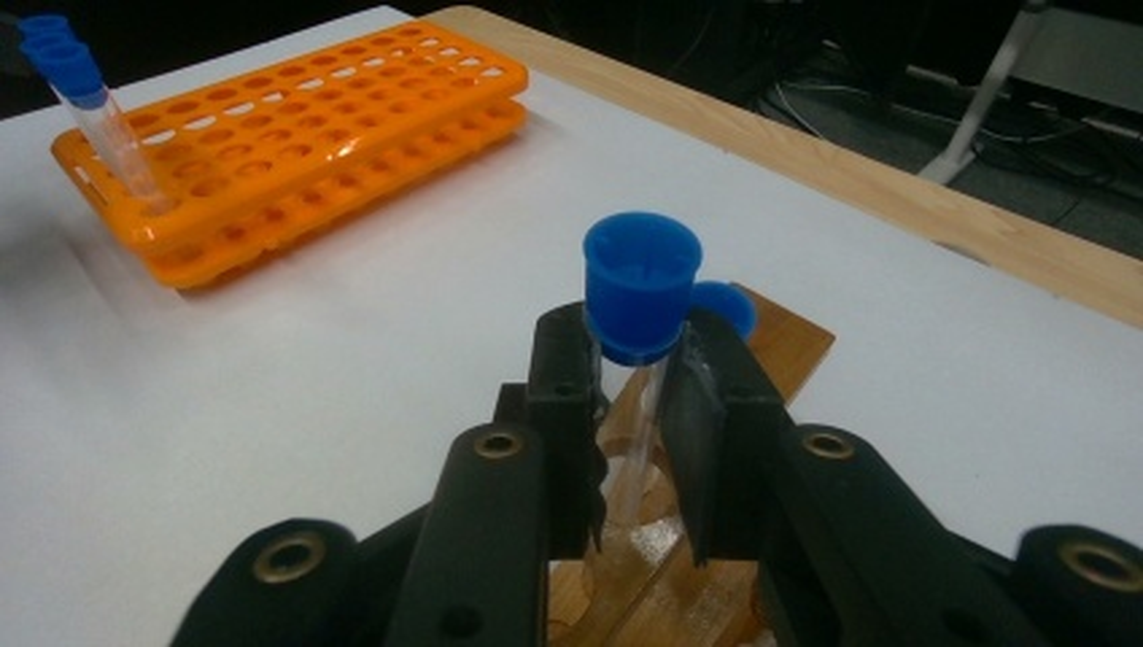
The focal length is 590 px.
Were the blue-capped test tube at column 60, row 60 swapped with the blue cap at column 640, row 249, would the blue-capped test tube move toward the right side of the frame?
Yes.
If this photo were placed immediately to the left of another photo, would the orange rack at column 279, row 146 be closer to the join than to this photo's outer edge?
No.
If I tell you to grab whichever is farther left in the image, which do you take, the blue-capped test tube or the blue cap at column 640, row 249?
The blue-capped test tube.
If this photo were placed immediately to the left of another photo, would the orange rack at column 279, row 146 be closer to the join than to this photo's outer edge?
No.
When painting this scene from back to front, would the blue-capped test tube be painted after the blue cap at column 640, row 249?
No.
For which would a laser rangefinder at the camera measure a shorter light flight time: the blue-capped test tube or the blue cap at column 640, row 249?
The blue cap.
